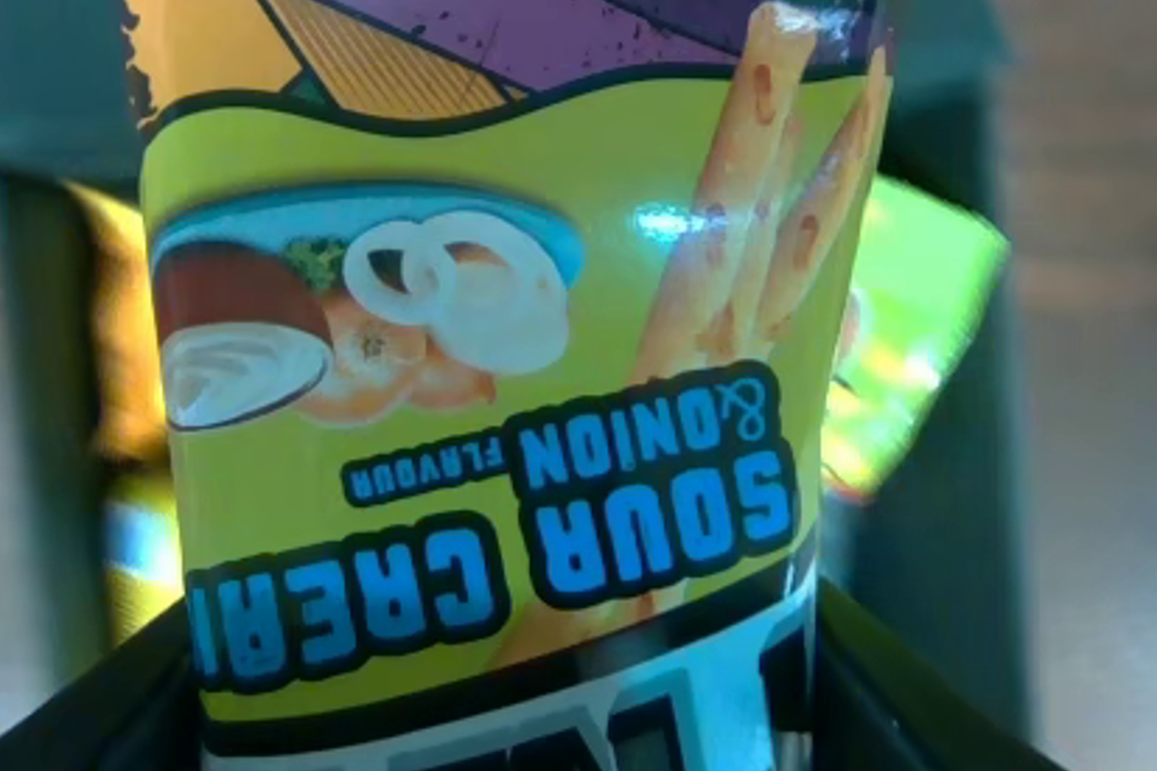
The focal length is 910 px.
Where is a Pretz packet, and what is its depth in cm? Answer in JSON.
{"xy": [511, 79], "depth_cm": 6.7}
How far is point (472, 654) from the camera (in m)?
0.06
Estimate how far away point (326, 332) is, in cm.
6.5
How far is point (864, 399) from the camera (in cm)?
21.3
